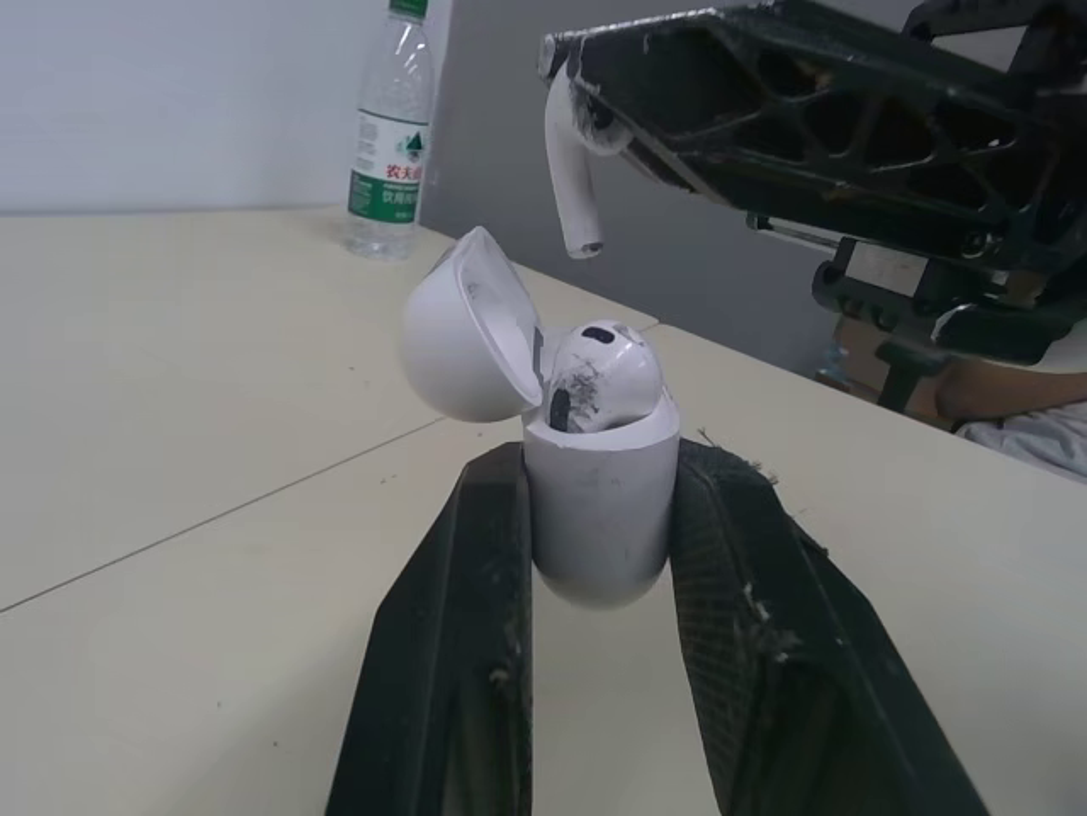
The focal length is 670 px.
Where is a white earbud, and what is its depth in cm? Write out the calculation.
Position in the image: (605, 386)
Edges: (552, 377), (663, 377)
Apparent size = 663 - 552 = 111 px
Real size ≈ 1.3 cm
Depth = focal length × real size / apparent size = 670 × 1.3 / 111 = 7.8 cm
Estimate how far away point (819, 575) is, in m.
0.07
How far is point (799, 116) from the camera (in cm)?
7.9
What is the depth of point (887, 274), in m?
0.11
